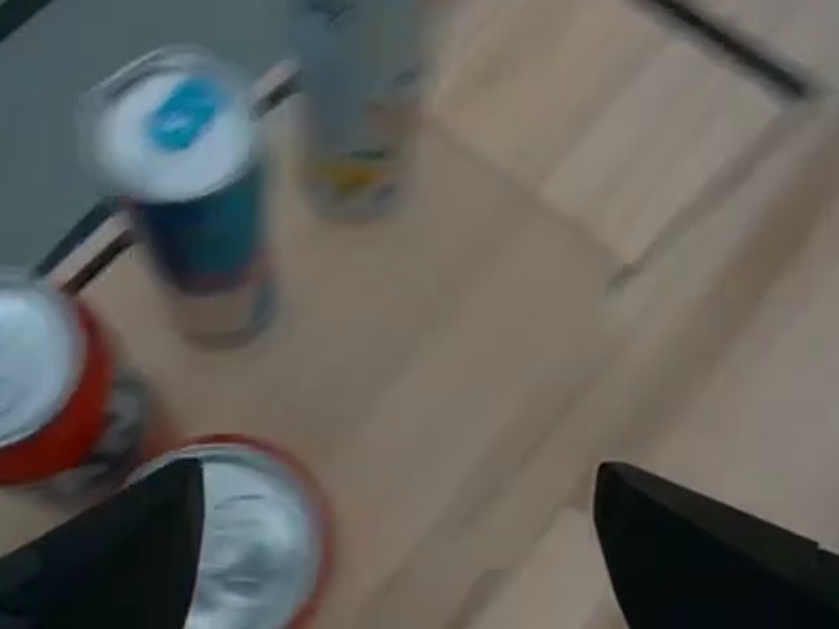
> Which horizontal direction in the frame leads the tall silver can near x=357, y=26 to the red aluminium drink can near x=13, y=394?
left
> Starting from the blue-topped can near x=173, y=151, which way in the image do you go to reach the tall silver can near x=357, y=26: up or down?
up
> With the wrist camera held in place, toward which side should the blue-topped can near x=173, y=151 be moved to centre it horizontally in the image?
right
